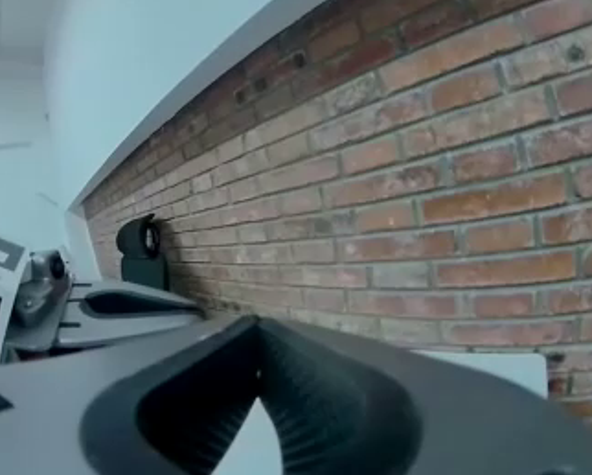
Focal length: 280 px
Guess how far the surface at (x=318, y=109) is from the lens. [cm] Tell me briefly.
From where the picture was taken, the surface at (x=318, y=109) is about 49.8cm away.
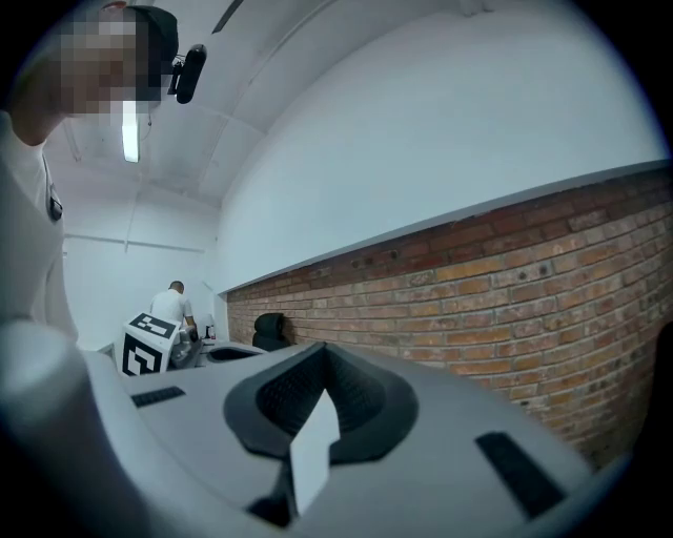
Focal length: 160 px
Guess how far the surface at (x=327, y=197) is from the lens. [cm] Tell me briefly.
From where the picture was taken, the surface at (x=327, y=197) is about 66.3cm away.
